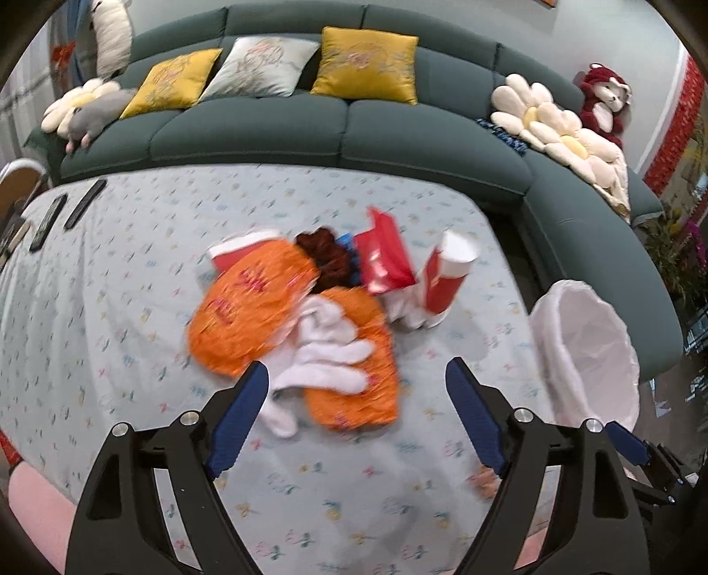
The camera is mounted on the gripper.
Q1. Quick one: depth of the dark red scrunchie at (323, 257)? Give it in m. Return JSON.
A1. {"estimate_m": 0.285}

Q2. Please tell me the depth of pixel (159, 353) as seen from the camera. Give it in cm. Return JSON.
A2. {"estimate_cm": 21.7}

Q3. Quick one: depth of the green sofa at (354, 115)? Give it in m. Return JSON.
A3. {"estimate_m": 0.800}

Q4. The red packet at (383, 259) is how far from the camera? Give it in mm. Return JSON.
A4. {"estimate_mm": 245}

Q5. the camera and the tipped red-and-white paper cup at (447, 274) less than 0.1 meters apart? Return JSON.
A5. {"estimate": false}

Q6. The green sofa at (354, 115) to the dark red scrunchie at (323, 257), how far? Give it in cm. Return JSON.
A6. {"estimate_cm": 75.8}

